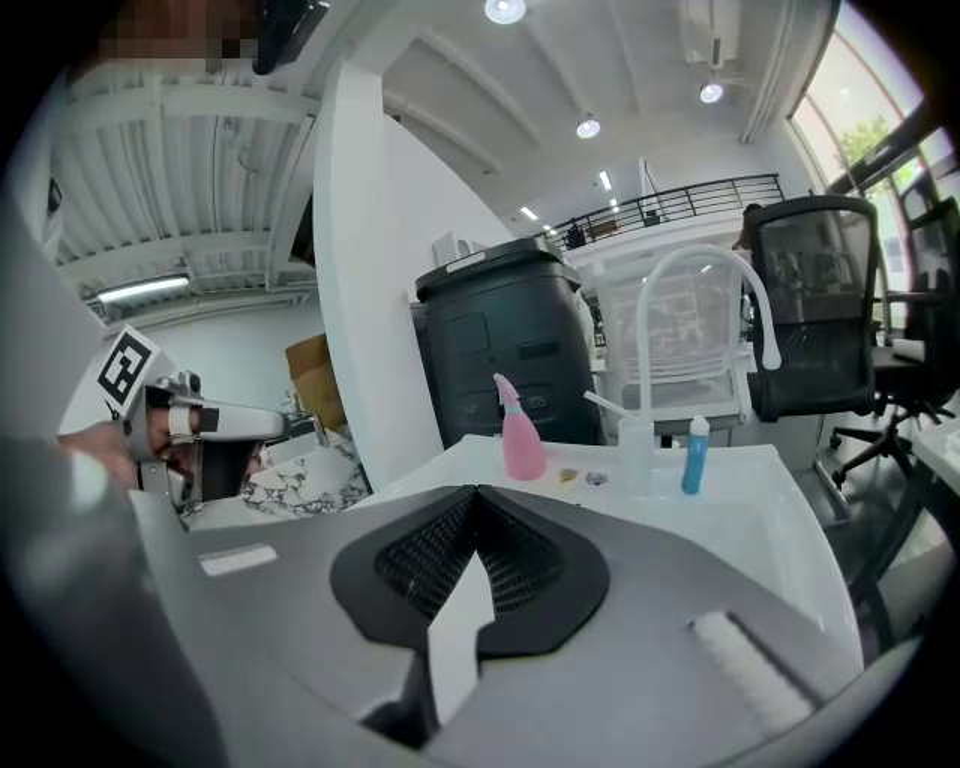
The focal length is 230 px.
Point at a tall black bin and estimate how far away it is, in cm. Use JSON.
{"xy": [501, 311], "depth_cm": 66.5}
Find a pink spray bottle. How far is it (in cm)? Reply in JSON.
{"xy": [525, 456], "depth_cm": 41.1}
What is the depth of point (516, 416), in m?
0.420
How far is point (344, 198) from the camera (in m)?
0.547
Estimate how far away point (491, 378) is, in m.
0.714
